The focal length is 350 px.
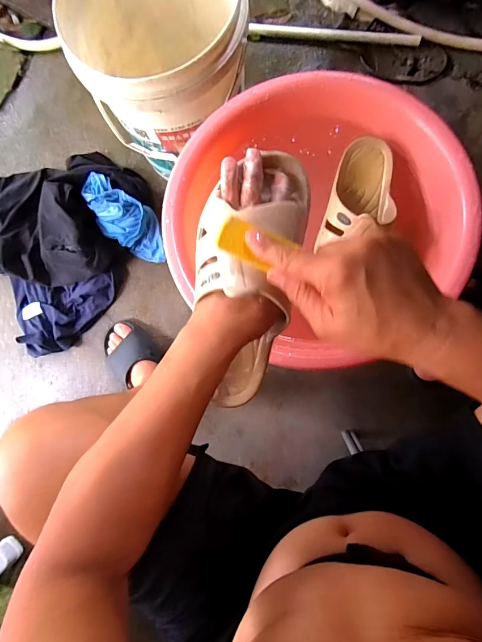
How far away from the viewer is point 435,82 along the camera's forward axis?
33.32 inches

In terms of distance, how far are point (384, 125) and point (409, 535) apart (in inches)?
22.69

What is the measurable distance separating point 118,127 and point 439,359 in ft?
2.440

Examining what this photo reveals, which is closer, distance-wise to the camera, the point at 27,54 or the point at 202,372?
the point at 202,372

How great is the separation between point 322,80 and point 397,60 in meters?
0.484

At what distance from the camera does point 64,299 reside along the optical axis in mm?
865

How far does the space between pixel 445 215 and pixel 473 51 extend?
610 millimetres

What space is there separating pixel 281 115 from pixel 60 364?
75.2 cm

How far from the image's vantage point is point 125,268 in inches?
34.80

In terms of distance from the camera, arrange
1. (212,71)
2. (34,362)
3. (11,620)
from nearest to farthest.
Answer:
(11,620), (212,71), (34,362)

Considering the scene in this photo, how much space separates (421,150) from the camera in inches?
21.72

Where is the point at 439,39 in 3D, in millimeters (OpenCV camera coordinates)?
(471, -667, 835)

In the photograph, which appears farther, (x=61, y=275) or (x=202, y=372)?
(x=61, y=275)

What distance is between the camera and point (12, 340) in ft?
2.948

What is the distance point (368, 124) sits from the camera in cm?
57.3

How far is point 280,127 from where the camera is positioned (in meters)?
0.592

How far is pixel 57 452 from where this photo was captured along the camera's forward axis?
0.332m

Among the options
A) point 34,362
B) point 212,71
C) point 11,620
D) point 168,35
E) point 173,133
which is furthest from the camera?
point 34,362

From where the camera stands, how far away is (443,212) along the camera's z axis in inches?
21.48

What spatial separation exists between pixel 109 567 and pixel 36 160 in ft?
3.360

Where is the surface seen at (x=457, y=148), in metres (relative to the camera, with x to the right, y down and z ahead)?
(0.316, -0.252, 0.514)

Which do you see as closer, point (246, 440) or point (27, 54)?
point (246, 440)

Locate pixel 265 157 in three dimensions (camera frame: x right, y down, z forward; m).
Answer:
(0.024, -0.163, 0.350)
